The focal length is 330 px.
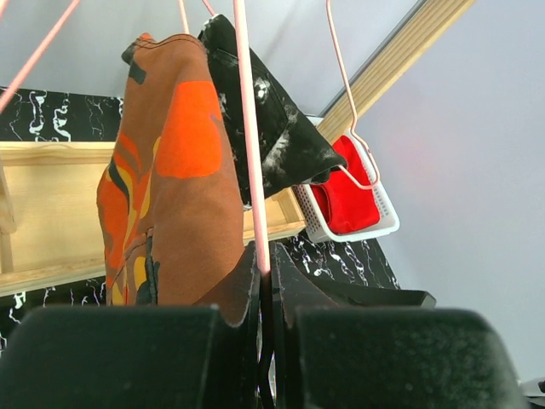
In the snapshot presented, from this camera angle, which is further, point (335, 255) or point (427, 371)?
point (335, 255)

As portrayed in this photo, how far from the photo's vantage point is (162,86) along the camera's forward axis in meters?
0.27

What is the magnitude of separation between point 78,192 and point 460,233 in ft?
2.71

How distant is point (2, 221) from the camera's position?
1.553 feet

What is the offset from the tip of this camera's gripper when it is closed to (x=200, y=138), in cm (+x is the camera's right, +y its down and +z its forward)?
(-4.9, -6.7, 8.0)

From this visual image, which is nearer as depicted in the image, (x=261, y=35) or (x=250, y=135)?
(x=250, y=135)

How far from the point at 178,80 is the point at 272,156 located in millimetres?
218

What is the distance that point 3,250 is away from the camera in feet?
1.59

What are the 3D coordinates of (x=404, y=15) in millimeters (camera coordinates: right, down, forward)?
(330, -484, 828)

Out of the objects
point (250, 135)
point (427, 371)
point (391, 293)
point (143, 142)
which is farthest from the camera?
point (143, 142)

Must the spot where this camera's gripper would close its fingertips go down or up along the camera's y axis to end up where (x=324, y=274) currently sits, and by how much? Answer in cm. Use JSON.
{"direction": "down", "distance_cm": 14.0}

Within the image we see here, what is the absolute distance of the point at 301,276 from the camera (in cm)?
10.1

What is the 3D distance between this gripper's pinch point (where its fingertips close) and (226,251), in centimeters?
4.9

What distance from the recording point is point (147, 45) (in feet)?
0.94

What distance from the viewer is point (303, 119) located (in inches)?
17.01

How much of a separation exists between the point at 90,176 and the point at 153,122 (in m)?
0.43

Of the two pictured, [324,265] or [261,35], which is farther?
[324,265]

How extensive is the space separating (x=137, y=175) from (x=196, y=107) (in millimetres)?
84

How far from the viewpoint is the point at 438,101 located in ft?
2.65

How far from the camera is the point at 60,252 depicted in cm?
53.2

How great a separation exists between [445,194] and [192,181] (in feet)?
2.50

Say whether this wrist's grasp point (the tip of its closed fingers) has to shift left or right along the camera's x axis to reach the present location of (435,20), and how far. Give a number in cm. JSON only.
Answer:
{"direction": "right", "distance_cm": 22.7}

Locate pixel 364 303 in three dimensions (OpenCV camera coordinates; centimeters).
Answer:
(6.8, 7.2, 24.9)

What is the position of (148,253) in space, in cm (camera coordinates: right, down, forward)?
(-8.1, 3.0, 21.3)

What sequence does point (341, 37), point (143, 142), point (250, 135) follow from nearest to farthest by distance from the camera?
1. point (250, 135)
2. point (143, 142)
3. point (341, 37)

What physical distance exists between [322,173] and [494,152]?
1.667ft

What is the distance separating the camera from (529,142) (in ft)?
2.19
